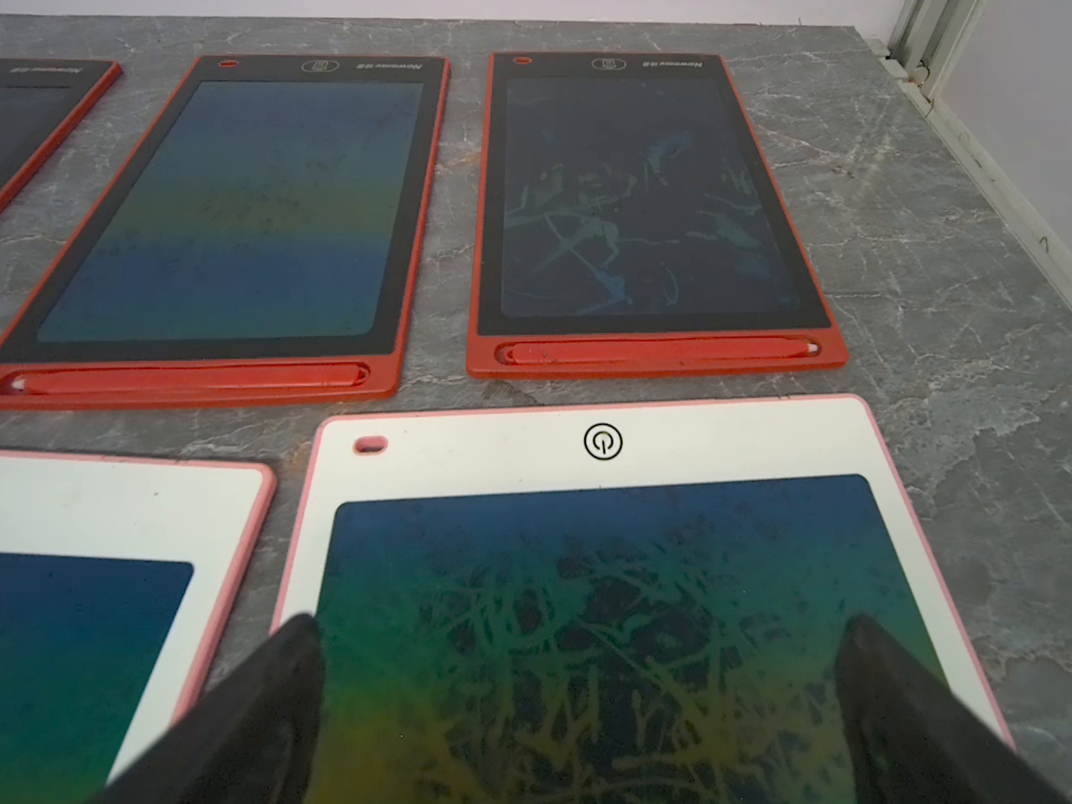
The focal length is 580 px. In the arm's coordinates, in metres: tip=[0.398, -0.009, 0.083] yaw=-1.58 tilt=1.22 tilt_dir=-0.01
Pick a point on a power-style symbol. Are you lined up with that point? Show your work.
Power-style symbol: at (600, 441)
Spot straight below the gripper: (572, 742)
Error right in the image ≈ 0.009 m
Error up in the image ≈ 0.079 m
Image right, in the arm's axes = (cos(yaw), sin(yaw)) = (cos(-1.58), sin(-1.58)) = (-0.009, -1.000)
Image up, in the arm's axes = (-sin(yaw), cos(yaw)) = (1.000, -0.009)
Move = error right × image right + error up × image up = 0.009 × (-0.009, -1.000) + 0.079 × (1.000, -0.009) = (0.079, -0.010) m
Target = tip + move = (0.398, -0.009) + (0.079, -0.010) = (0.477, -0.019) m
Distance to move = √(0.079² + (-0.010)²) = 0.080 m
Lined up (within 0.02 m)? 0.080 ≥ 0.02, so no
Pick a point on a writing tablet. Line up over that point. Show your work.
Writing tablet: at (230, 282)
Spot straight below the gripper: (572, 742)
Error right in the image ≈ -0.140 m
Error up in the image ≈ 0.143 m
Image right, in the arm's axes = (cos(yaw), sin(yaw)) = (cos(-1.58), sin(-1.58)) = (-0.009, -1.000)
Image up, in the arm's axes = (-sin(yaw), cos(yaw)) = (1.000, -0.009)
Move = error right × image right + error up × image up = -0.140 × (-0.009, -1.000) + 0.143 × (1.000, -0.009) = (0.144, 0.139) m
Target = tip + move = (0.398, -0.009) + (0.144, 0.139) = (0.542, 0.130) m
Distance to move = √(0.144² + 0.139²) = 0.200 m
Lined up before moving (within 0.02 m)? 0.200 ≥ 0.02, so no
